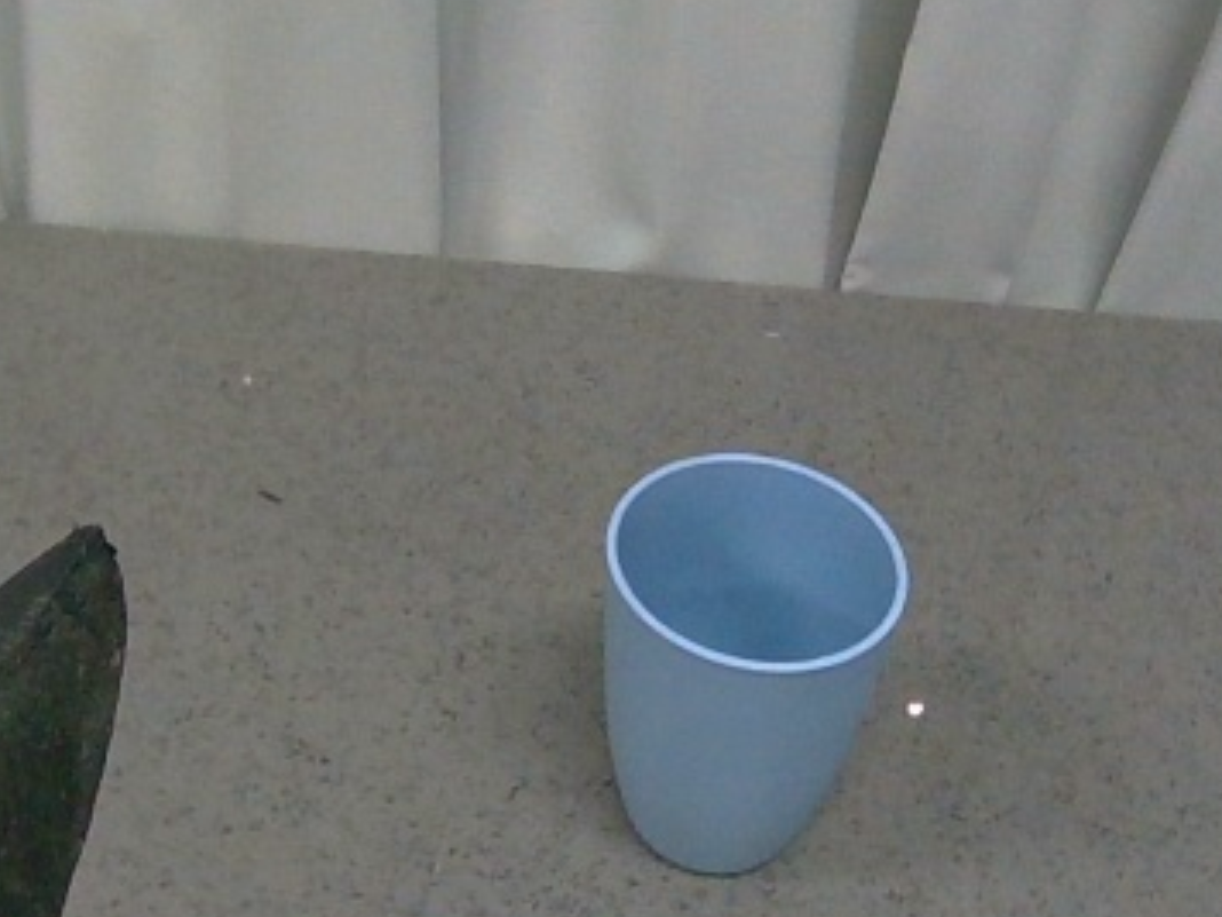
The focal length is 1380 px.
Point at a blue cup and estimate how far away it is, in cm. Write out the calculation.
Pixel: (753, 575)
Edge pixels: (756, 458), (756, 863)
Span in the image = 863 - 458 = 405 px
Physical span ~ 11.4 cm
Depth = focal length * physical span / span in the image = 1380 * 11.4 / 405 = 38.8 cm
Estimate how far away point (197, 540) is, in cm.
50.1
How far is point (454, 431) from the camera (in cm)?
56.3
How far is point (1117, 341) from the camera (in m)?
0.649
